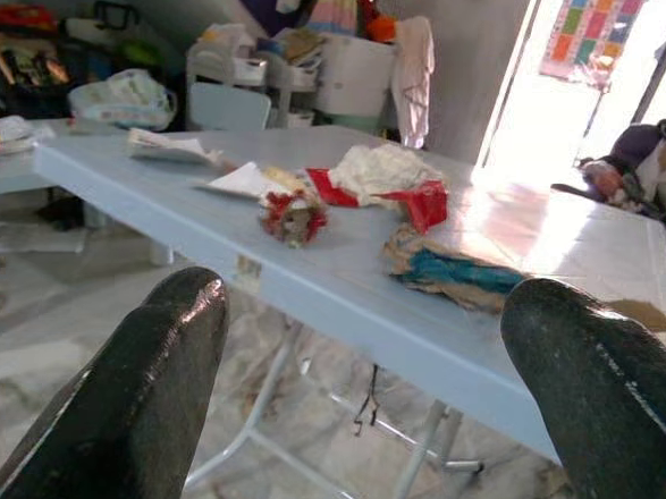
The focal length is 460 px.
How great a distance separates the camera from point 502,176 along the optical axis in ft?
3.232

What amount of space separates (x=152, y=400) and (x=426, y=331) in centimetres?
31.3

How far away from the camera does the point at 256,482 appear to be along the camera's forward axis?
1.021m

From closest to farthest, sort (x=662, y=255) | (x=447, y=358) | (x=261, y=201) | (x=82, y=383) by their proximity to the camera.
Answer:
(x=82, y=383)
(x=447, y=358)
(x=261, y=201)
(x=662, y=255)

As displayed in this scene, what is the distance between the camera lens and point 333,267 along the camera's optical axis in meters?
0.436

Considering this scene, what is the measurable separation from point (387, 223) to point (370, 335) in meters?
0.219

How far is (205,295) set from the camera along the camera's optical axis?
9.2cm

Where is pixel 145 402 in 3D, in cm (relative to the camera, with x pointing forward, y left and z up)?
(6.2, 2.5, -2.0)

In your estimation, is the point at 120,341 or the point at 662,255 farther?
the point at 662,255

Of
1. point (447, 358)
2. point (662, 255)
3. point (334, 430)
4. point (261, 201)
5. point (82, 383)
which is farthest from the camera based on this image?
point (334, 430)

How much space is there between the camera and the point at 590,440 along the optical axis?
0.072 m

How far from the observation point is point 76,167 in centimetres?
55.8

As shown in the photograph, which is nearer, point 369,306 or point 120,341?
point 120,341

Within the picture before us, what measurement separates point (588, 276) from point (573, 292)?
1.741 feet

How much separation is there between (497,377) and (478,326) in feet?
0.210

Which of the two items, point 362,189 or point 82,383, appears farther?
point 362,189

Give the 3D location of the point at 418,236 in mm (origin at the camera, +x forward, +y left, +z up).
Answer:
(426, -79, 12)

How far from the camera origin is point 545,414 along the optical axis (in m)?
0.086

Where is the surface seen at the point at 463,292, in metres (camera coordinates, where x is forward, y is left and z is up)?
(0.390, -0.111, -0.036)

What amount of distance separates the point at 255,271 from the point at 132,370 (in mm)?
365

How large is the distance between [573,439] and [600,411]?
1.1 centimetres

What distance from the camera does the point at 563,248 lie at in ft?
2.080

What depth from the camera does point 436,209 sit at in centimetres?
58.6
